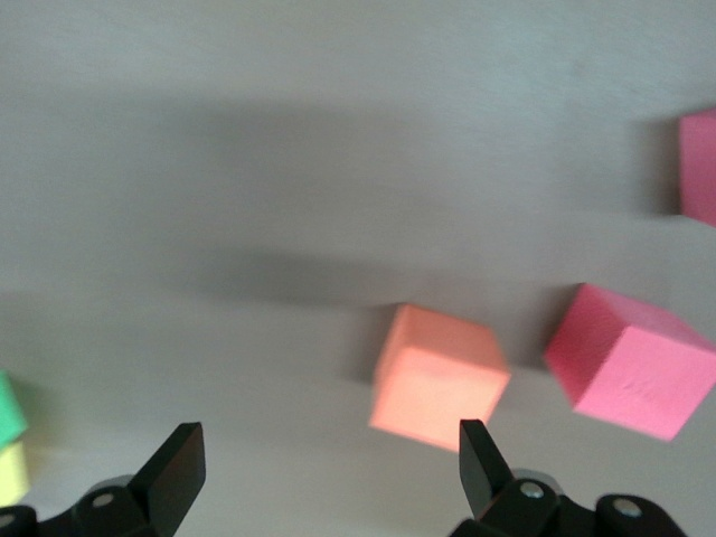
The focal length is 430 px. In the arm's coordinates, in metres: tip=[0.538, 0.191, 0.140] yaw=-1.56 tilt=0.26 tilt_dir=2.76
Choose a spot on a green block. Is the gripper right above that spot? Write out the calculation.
Green block: pixel (11, 407)
Spot straight below the gripper: (363, 285)
Error right in the picture ≈ -0.294 m
Error up in the picture ≈ -0.117 m
Picture right, in the arm's axes = (cos(yaw), sin(yaw)) = (cos(-1.56), sin(-1.56)) = (0.011, -1.000)
Picture up, in the arm's axes = (-sin(yaw), cos(yaw)) = (1.000, 0.011)
Move = error right × picture right + error up × picture up = -0.294 × (0.011, -1.000) + (-0.117) × (1.000, 0.011) = (-0.120, 0.293) m
New position = tip + move = (0.538, 0.191) + (-0.120, 0.293) = (0.418, 0.484) m
Length of the move = √((-0.120)² + 0.293²) = 0.317 m
Lined up (within 0.02 m)? 0.317 ≥ 0.02, so no
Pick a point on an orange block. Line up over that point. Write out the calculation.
Orange block: pixel (441, 371)
Spot straight below the gripper: (363, 285)
Error right in the picture ≈ 0.050 m
Error up in the picture ≈ -0.030 m
Picture right, in the arm's axes = (cos(yaw), sin(yaw)) = (cos(-1.56), sin(-1.56)) = (0.011, -1.000)
Picture up, in the arm's axes = (-sin(yaw), cos(yaw)) = (1.000, 0.011)
Move = error right × picture right + error up × picture up = 0.050 × (0.011, -1.000) + (-0.030) × (1.000, 0.011) = (-0.029, -0.050) m
New position = tip + move = (0.538, 0.191) + (-0.029, -0.050) = (0.509, 0.141) m
Length of the move = √((-0.029)² + (-0.050)²) = 0.058 m
Lined up before the move (within 0.02 m)? 0.058 ≥ 0.02, so no
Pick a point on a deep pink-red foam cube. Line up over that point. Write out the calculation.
Deep pink-red foam cube: pixel (697, 128)
Spot straight below the gripper: (363, 285)
Error right in the picture ≈ 0.182 m
Error up in the picture ≈ 0.104 m
Picture right, in the arm's axes = (cos(yaw), sin(yaw)) = (cos(-1.56), sin(-1.56)) = (0.011, -1.000)
Picture up, in the arm's axes = (-sin(yaw), cos(yaw)) = (1.000, 0.011)
Move = error right × picture right + error up × picture up = 0.182 × (0.011, -1.000) + 0.104 × (1.000, 0.011) = (0.106, -0.181) m
New position = tip + move = (0.538, 0.191) + (0.106, -0.181) = (0.644, 0.010) m
Length of the move = √(0.106² + (-0.181)²) = 0.210 m
Lined up before the move (within 0.02 m)? 0.210 ≥ 0.02, so no
